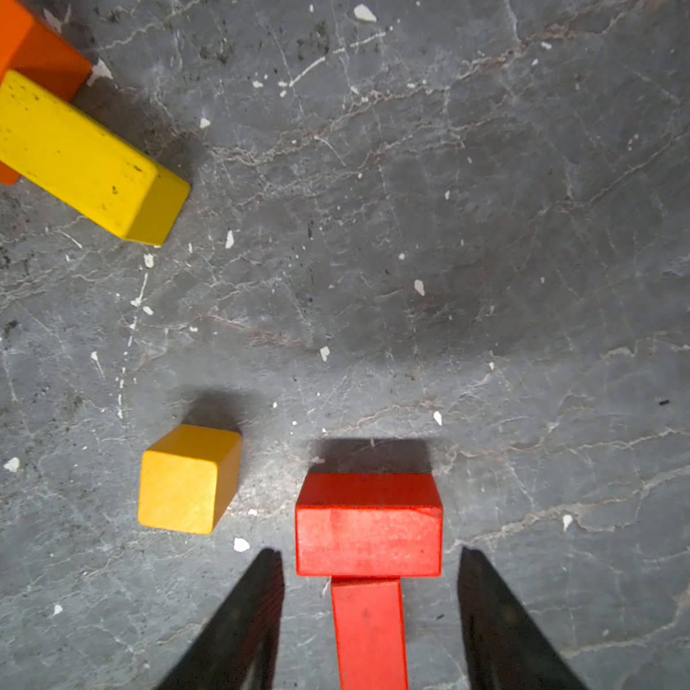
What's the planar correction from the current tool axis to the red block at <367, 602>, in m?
0.006 m to the left, then 0.073 m down
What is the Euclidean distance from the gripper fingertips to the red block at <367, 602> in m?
0.082 m
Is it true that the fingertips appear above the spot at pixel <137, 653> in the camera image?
Yes
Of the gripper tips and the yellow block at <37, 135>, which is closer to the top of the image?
The yellow block at <37, 135>
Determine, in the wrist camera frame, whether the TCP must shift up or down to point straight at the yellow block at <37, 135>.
Up
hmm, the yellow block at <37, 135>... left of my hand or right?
Left
